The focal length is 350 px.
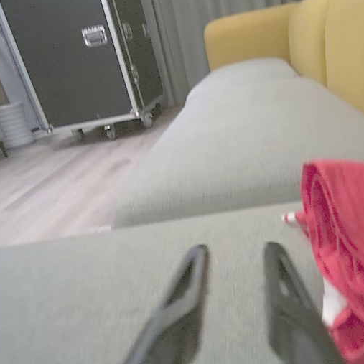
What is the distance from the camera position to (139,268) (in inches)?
13.22

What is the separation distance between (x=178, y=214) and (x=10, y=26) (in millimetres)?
2496

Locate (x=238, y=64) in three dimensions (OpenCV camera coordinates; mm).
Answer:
(375, -767, 2420)

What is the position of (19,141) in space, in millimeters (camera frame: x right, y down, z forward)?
(-1366, -326, 3275)

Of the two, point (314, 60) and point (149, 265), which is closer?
point (149, 265)

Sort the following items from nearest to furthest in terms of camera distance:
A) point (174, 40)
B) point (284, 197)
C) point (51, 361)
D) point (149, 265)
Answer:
1. point (51, 361)
2. point (149, 265)
3. point (284, 197)
4. point (174, 40)

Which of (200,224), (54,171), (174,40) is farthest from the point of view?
(174,40)

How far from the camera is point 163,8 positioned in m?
3.377

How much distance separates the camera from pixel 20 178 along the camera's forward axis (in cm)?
233.0

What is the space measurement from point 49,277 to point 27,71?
2.619 m

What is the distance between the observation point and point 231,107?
1052 mm

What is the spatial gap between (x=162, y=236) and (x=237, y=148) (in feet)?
1.086

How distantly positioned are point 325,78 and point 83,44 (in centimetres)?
169.3

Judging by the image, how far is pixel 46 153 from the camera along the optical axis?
2.859m

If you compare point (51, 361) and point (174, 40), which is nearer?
point (51, 361)

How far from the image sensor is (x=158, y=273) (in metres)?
0.319

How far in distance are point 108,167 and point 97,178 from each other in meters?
0.179

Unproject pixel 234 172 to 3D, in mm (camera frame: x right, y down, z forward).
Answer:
(90, -16, 609)

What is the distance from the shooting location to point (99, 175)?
2.020 m

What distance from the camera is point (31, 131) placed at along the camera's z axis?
137.65 inches

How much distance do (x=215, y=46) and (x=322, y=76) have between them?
1323mm

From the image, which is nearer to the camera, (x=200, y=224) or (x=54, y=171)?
(x=200, y=224)

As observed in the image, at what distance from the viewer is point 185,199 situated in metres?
0.598
